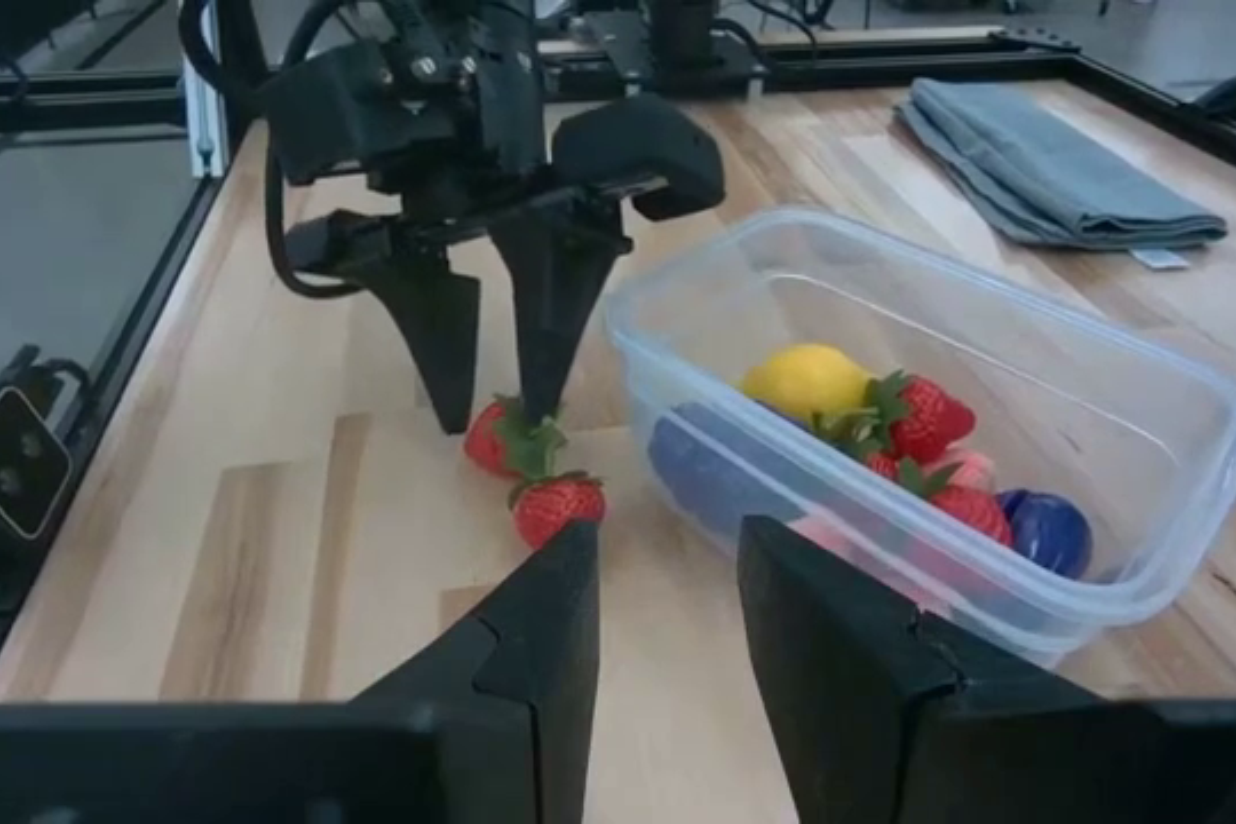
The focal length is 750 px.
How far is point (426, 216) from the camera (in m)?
0.283
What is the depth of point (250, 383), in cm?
34.8
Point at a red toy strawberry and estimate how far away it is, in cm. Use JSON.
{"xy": [925, 420], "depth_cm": 27.1}
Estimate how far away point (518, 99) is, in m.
0.272
